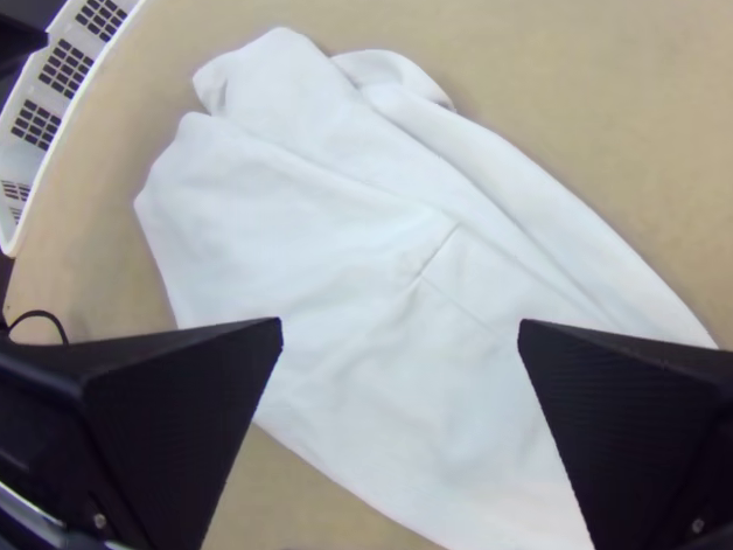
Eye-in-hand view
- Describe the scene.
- A piece of white fabric lies loosely folded between two dark gripper fingers. Part of a white plastic basket with grid-like openings shows at the upper left, and a thin black cable is visible at the left edge.
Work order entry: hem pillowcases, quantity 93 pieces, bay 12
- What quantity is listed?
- 93 pieces
- So how far away from us is the cloth at 390,262 in this picture?
- 9.2 inches
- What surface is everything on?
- It is a plain tan or beige surface, likely a tabletop.
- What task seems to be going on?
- The gripper seems to be about to pick up or fold a piece of white fabric.
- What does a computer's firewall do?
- Filters network traffic to block unwanted connections
